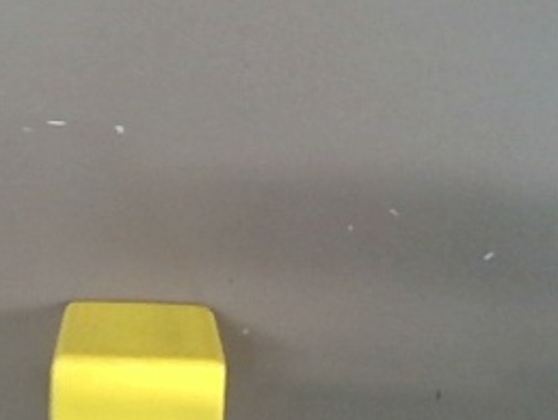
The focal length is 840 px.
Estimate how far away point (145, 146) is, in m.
0.274
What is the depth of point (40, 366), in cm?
29.0
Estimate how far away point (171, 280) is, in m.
0.284
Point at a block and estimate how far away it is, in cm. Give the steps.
Location: (135, 405)
Opposite edges: (48, 409), (223, 409)
Span in the image = 223 - 48 = 175 px
True span ≈ 5.0 cm
Depth = focal length × true span / span in the image = 840 × 5.0 / 175 = 24.0 cm
